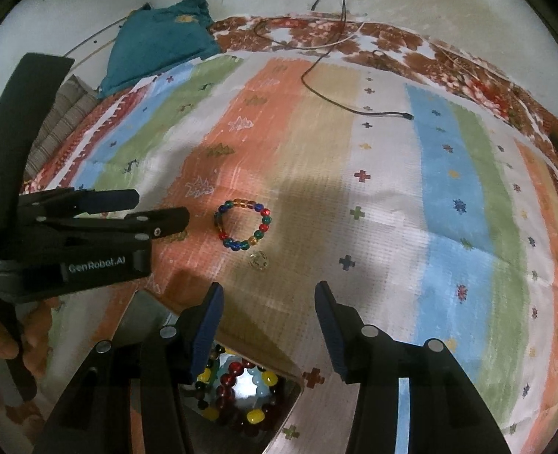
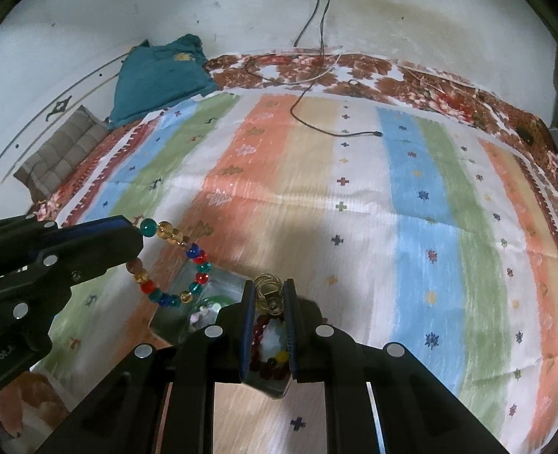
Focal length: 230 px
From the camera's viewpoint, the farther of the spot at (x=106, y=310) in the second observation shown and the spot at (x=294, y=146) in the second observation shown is the spot at (x=294, y=146) in the second observation shown.
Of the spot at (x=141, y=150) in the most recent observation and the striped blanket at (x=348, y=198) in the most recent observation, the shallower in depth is the striped blanket at (x=348, y=198) in the most recent observation.
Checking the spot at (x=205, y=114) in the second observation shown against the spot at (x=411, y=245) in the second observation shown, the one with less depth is the spot at (x=411, y=245) in the second observation shown.
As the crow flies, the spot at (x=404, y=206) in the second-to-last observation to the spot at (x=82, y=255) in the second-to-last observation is 28.3 cm.
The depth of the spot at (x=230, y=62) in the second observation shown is 76.1 cm.
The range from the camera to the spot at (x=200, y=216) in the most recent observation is 33.7 cm.
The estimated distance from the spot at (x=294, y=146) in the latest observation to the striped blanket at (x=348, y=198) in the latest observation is 16.5 cm.
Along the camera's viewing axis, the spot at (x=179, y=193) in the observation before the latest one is 26.9 cm out.
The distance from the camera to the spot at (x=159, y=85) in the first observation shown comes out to 43.9 cm.
